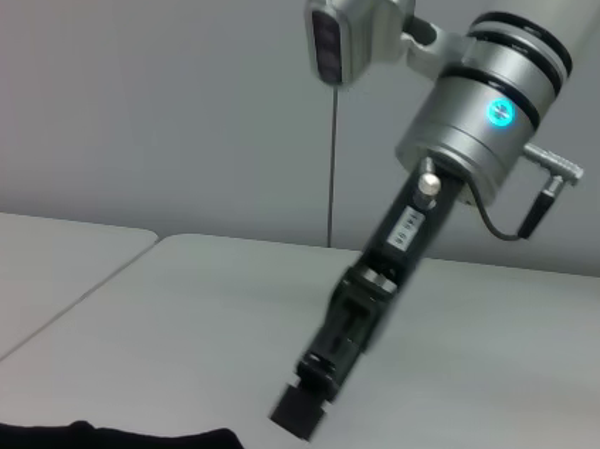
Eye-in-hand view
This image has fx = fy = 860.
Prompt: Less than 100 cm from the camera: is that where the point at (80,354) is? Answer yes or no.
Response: yes

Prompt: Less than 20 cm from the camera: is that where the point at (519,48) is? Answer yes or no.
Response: no

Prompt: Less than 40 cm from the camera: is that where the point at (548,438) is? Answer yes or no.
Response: no

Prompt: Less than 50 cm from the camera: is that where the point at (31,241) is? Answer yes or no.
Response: no

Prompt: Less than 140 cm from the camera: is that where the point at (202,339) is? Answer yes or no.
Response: yes

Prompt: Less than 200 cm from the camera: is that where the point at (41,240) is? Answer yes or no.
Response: yes

